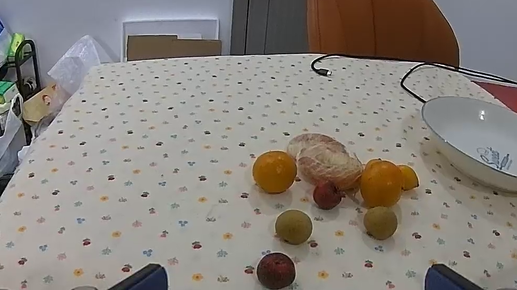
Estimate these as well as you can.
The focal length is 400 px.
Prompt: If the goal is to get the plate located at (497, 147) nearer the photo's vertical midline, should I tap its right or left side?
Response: Right.

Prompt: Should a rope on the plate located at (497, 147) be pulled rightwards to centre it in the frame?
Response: No.

